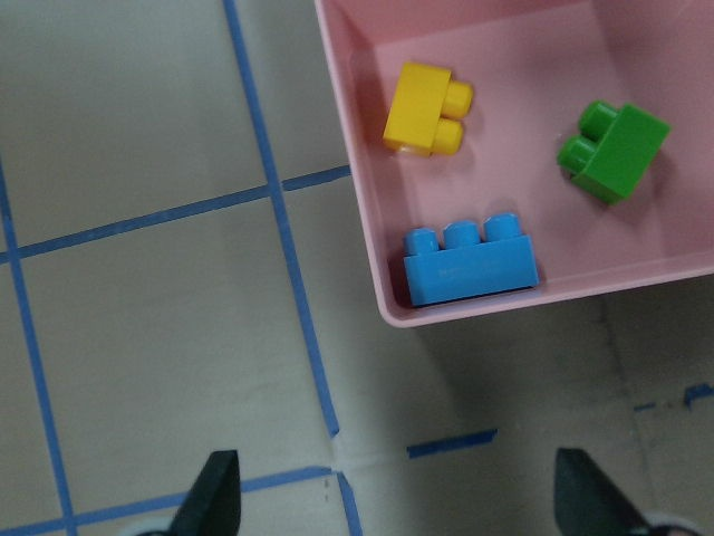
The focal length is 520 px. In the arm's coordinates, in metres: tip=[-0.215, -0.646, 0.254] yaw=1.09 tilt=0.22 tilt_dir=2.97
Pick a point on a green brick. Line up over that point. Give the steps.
Green brick: pixel (610, 155)
Spot straight below the gripper: (401, 371)
Offset right in the picture ≈ 0.157 m
Offset up in the picture ≈ 0.159 m
Picture right, in the arm's axes = (cos(yaw), sin(yaw)) = (cos(1.09), sin(1.09)) = (0.462, 0.887)
Picture up, in the arm's axes = (-sin(yaw), cos(yaw)) = (-0.887, 0.462)
Move = offset right · picture right + offset up · picture up = 0.157 · (0.462, 0.887) + 0.159 · (-0.887, 0.462) = (-0.068, 0.213) m
New position = tip + move = (-0.215, -0.646) + (-0.068, 0.213) = (-0.283, -0.433) m
Length of the move = √((-0.068)² + 0.213²) = 0.224 m
Lined up already (within 0.02 m)? 0.224 ≥ 0.02, so no
